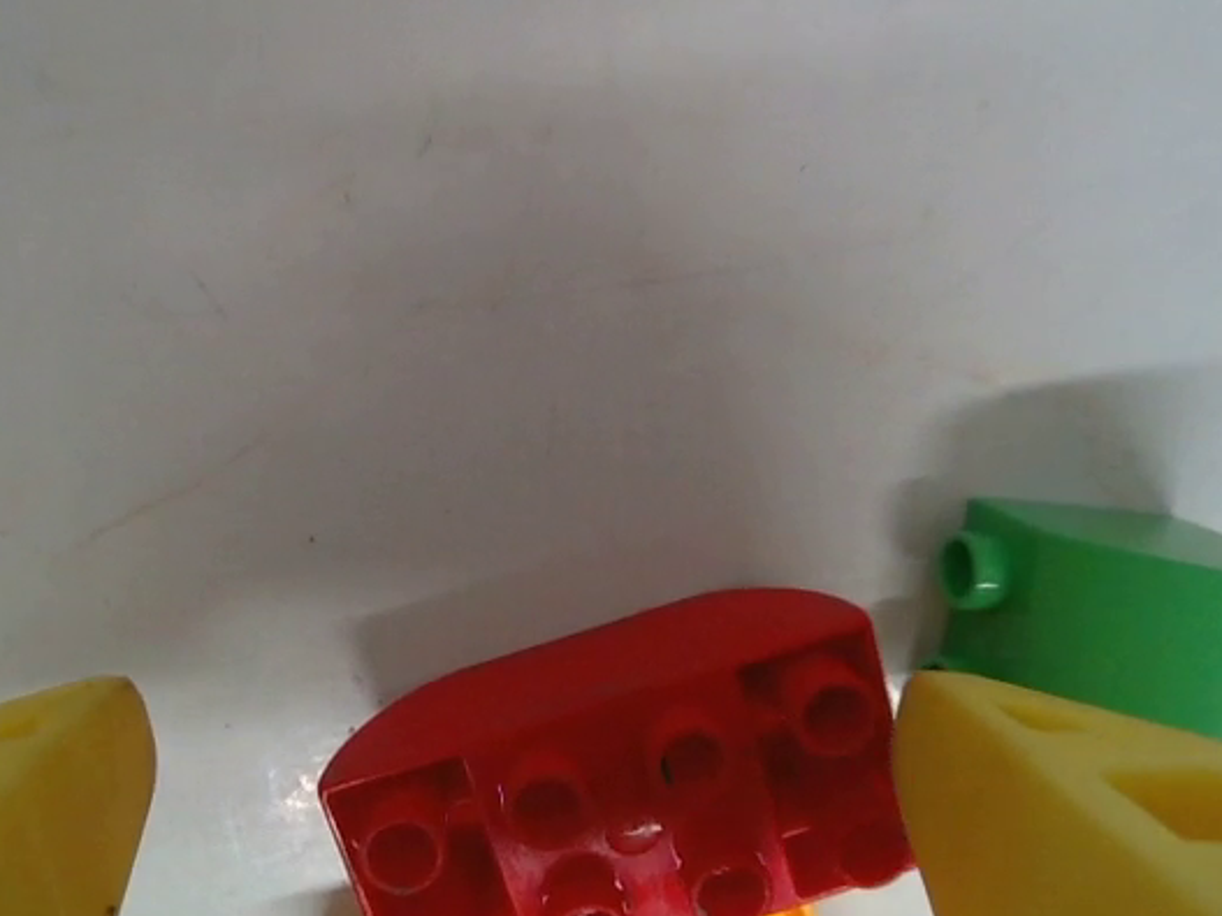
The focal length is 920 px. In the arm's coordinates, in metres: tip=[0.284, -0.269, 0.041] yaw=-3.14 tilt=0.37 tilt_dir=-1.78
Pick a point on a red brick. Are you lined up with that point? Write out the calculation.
Red brick: pixel (622, 782)
Spot straight below the gripper: (515, 703)
Gap right in the picture ≈ 0.012 m
Gap up in the picture ≈ -0.008 m
Picture right, in the arm's axes = (cos(yaw), sin(yaw)) = (cos(-3.14), sin(-3.14)) = (-1.000, -0.002)
Picture up, in the arm's axes = (-sin(yaw), cos(yaw)) = (0.002, -1.000)
Move = gap right * picture right + gap up * picture up = 0.012 * (-1.000, -0.002) + (-0.008) * (0.002, -1.000) = (-0.012, 0.008) m
New position = tip + move = (0.284, -0.269) + (-0.012, 0.008) = (0.272, -0.261) m
Length of the move = sqrt((-0.012)^2 + 0.008^2) = 0.014 m
Lined up (within 0.02 m)? 0.014 < 0.02, so yes
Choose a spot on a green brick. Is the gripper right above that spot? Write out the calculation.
Green brick: pixel (1116, 606)
Spot straight below the gripper: (515, 703)
Gap right in the picture ≈ 0.063 m
Gap up in the picture ≈ 0.011 m
Picture right, in the arm's axes = (cos(yaw), sin(yaw)) = (cos(-3.14), sin(-3.14)) = (-1.000, -0.002)
Picture up, in the arm's axes = (-sin(yaw), cos(yaw)) = (0.002, -1.000)
Move = gap right * picture right + gap up * picture up = 0.063 * (-1.000, -0.002) + 0.011 * (0.002, -1.000) = (-0.063, -0.011) m
New position = tip + move = (0.284, -0.269) + (-0.063, -0.011) = (0.221, -0.280) m
Length of the move = sqrt((-0.063)^2 + (-0.011)^2) = 0.064 m
Lined up (within 0.02 m)? 0.064 >= 0.02, so no
